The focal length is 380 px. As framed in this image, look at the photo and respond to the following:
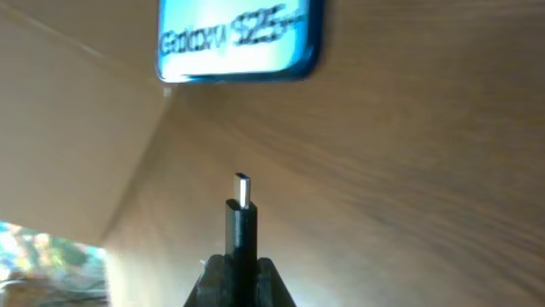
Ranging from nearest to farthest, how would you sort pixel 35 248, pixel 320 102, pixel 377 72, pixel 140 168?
1. pixel 377 72
2. pixel 320 102
3. pixel 140 168
4. pixel 35 248

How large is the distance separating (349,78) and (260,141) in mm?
140

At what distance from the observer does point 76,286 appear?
2.11 meters

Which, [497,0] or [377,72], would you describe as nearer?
[497,0]

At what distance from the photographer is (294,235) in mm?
356

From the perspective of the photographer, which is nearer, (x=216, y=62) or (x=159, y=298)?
(x=216, y=62)

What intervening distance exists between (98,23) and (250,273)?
74.4 cm

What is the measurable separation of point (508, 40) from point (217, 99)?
0.44m

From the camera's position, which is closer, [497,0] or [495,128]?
[495,128]

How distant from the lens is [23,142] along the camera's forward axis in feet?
2.29

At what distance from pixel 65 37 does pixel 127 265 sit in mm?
438

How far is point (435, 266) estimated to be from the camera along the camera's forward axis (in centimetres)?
24.4

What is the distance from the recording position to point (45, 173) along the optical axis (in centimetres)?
73.4

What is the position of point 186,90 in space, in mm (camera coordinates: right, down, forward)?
(-182, -134, 784)

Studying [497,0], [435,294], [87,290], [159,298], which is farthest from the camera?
[87,290]

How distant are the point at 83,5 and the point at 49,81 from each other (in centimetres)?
15.9

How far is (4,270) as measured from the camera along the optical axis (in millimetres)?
1955

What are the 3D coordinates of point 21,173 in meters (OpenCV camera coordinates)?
(-0.497, 0.041, 0.714)

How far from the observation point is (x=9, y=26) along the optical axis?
0.63 metres

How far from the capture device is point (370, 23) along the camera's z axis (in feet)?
1.27

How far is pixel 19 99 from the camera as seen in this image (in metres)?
0.67

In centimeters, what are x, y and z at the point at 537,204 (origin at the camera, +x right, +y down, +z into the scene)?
(14.4, 2.7, 21.4)
